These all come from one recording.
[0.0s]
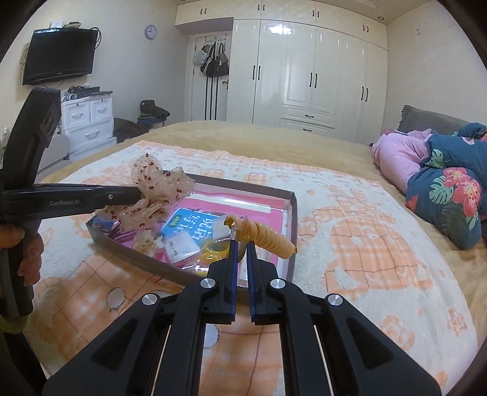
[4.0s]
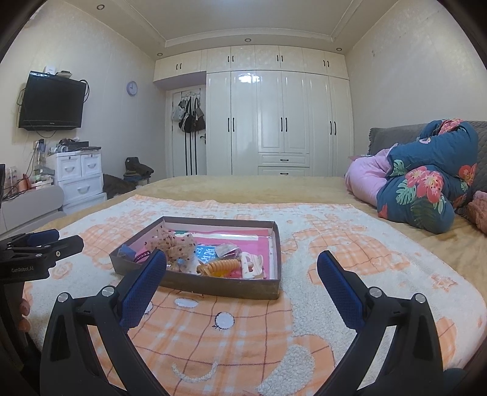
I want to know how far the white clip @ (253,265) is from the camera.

About 29 cm.

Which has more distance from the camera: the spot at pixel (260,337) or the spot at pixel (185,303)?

The spot at pixel (185,303).

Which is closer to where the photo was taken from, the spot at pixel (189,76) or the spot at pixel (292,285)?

The spot at pixel (292,285).

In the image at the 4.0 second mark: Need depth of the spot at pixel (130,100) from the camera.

About 210 cm.

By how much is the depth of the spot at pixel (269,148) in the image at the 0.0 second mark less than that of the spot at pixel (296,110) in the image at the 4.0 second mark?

172 cm.

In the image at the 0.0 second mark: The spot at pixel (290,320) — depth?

About 6 cm.

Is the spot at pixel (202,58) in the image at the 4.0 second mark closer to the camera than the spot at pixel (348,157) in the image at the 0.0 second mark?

No.

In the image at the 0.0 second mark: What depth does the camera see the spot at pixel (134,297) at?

About 17 cm.

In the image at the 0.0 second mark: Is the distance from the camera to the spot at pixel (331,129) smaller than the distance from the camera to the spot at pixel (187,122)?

No.

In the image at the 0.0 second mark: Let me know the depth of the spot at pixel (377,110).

About 197 cm.

